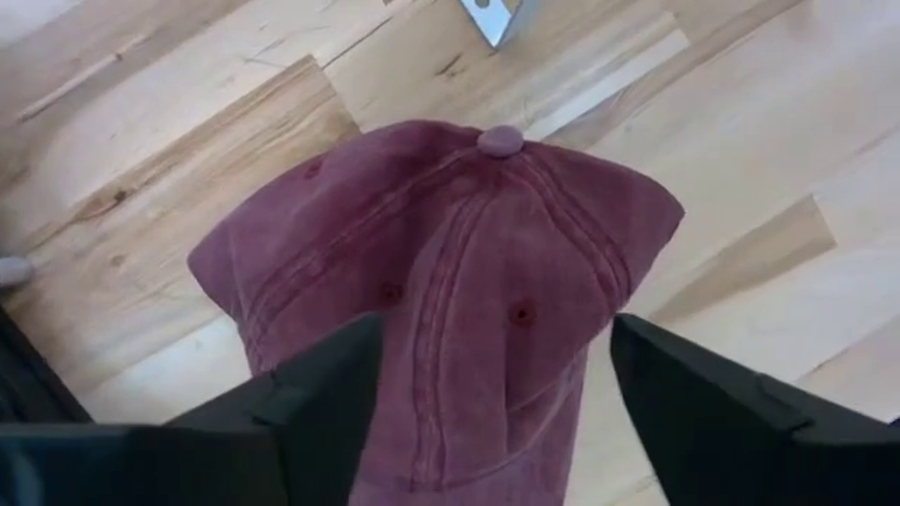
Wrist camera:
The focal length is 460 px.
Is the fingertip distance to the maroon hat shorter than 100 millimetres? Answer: Yep
